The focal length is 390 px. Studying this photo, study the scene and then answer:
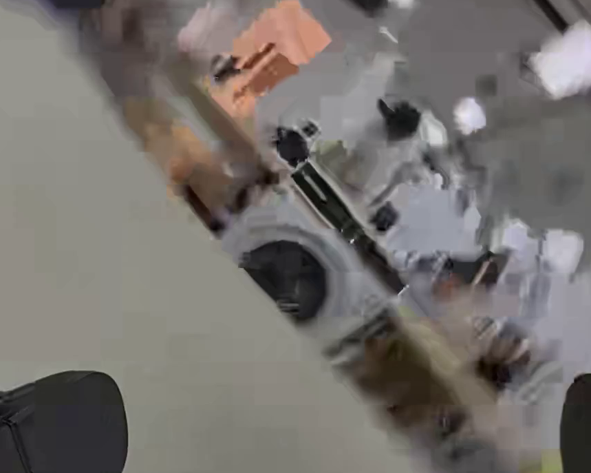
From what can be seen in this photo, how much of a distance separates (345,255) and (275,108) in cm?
524.2

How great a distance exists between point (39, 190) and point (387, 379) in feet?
5.719

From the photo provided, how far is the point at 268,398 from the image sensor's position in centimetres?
61.3

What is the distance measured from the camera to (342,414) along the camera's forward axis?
0.842 m

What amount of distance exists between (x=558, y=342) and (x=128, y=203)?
6773 mm

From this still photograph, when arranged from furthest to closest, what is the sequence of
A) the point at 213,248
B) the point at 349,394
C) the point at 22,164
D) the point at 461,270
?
1. the point at 461,270
2. the point at 349,394
3. the point at 213,248
4. the point at 22,164

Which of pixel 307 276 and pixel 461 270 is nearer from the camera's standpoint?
pixel 307 276

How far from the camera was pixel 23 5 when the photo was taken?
635 mm

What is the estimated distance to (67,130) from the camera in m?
0.575

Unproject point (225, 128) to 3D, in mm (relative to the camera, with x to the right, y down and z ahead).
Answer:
(-278, -412, 1466)

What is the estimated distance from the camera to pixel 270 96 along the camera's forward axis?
608.3 centimetres

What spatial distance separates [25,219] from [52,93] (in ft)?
1.126

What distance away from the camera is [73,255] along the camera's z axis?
0.423 m

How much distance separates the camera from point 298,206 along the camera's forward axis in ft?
4.438

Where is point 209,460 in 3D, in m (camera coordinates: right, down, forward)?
(-0.101, 0.252, 0.394)

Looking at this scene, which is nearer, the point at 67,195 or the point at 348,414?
the point at 67,195

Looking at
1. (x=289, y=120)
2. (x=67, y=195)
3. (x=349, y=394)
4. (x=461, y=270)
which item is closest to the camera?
(x=67, y=195)

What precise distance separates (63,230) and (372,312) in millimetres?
1146

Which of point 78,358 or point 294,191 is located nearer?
point 78,358

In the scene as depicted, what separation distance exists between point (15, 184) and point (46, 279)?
0.126 metres

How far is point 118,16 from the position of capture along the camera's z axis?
159.41 inches

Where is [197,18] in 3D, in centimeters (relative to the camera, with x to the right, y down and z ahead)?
(-163.0, -332.8, 538.6)

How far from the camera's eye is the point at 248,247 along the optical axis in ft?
4.635
